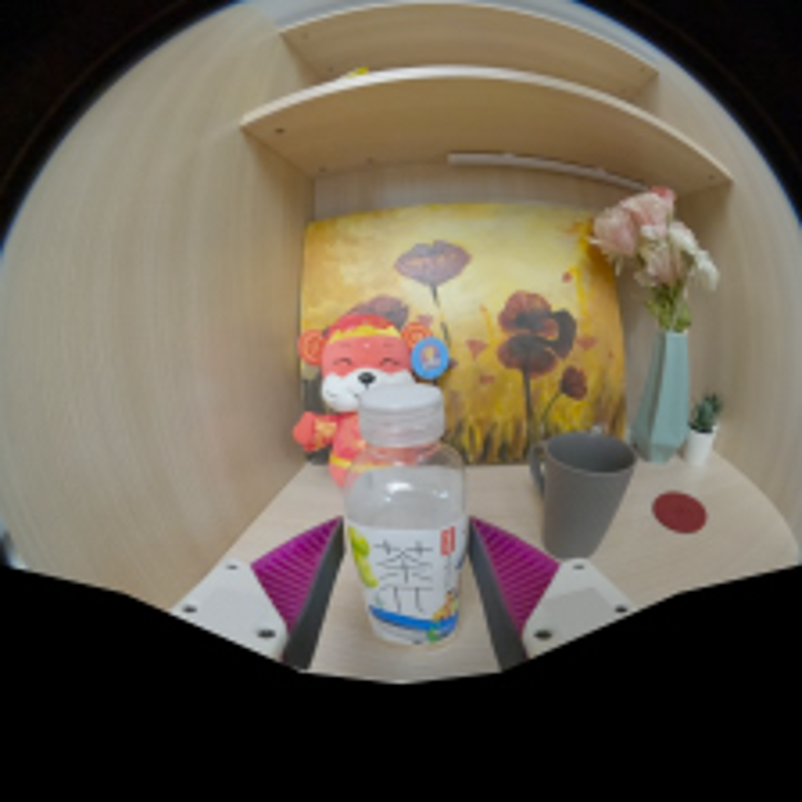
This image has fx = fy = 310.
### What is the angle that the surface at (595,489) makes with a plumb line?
10 deg

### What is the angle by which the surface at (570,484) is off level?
81 deg

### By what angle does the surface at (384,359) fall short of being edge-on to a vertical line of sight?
26 deg

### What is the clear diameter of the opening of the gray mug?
8.3 cm

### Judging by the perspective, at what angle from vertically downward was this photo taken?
75 deg

